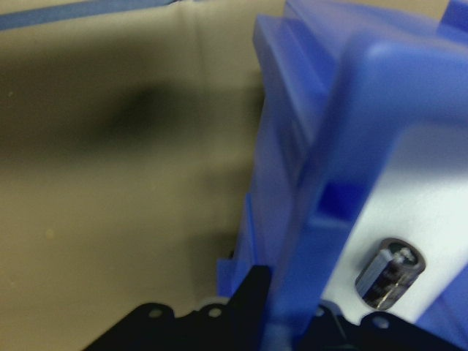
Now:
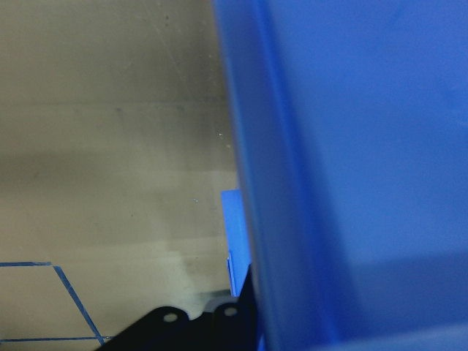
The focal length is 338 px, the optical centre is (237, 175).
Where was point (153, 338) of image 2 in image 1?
on the gripper
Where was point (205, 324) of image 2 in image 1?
on the gripper
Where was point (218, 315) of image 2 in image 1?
on the gripper
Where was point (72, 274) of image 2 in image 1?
out of view
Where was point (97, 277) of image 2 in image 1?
out of view
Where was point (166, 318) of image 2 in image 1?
on the gripper
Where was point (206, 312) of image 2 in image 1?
on the gripper
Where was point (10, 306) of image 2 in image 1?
out of view
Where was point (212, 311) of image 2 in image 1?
on the gripper
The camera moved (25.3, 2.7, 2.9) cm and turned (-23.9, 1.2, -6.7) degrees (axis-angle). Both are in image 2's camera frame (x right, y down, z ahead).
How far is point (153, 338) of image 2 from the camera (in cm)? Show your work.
Match in image 1: it moves with the camera, so can't triangulate
Depth by eye ~ 10.1 cm
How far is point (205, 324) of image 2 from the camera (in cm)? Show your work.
Match in image 1: it moves with the camera, so can't triangulate
Depth by eye ~ 10.6 cm
